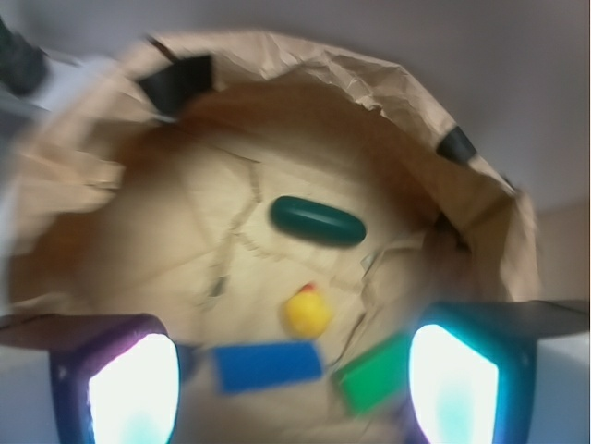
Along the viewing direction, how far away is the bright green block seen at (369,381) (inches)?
8.1 inches
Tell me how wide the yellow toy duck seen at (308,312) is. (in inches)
1.4 inches
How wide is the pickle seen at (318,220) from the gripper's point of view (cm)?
2.8 centimeters
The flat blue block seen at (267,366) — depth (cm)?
20.1 centimeters
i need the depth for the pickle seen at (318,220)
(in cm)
22.3 centimeters
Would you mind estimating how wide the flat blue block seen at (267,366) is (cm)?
2.9 centimeters
